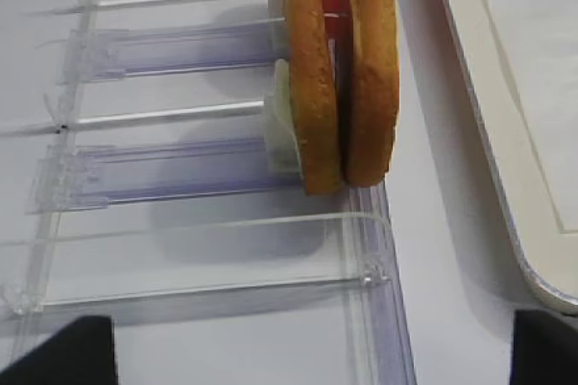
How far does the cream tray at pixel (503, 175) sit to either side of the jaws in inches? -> right by 4
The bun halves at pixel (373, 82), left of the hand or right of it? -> right
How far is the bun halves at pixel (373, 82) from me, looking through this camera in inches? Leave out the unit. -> 10
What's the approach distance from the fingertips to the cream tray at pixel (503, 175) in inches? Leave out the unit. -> 8
